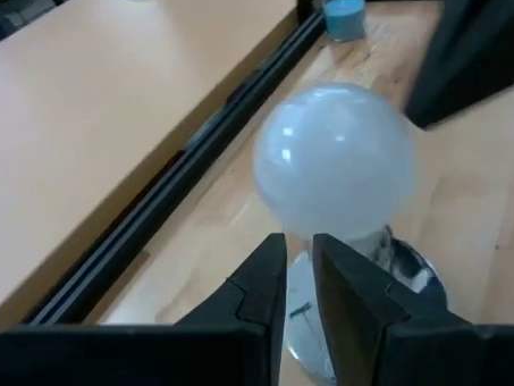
sideways offset the bulb @ 333,151 vs gripper right: 11 mm
How far does the camera sit from the bulb @ 333,151? 114 mm
